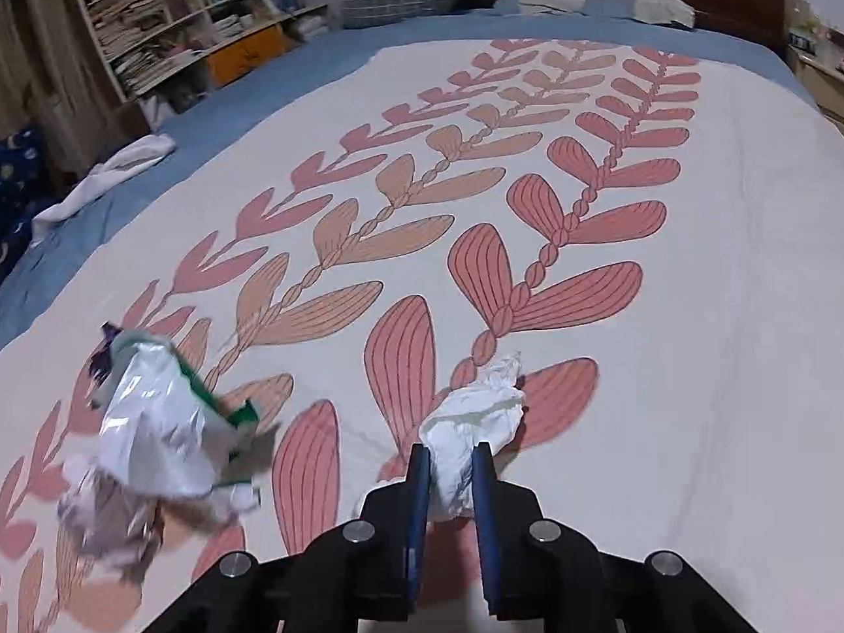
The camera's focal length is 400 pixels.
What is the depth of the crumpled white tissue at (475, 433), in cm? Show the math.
Actual span ~ 2.5 cm
Opposite edges: (433, 409), (501, 448)
Span in pixels = sqrt((501 - 433)**2 + (448 - 409)**2) = 78 px
Distance = focal length * actual span / span in pixels = 400 * 2.5 / 78 = 12.8 cm
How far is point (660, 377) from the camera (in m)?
0.13
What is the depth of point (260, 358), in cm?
16.6
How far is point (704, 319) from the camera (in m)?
0.14
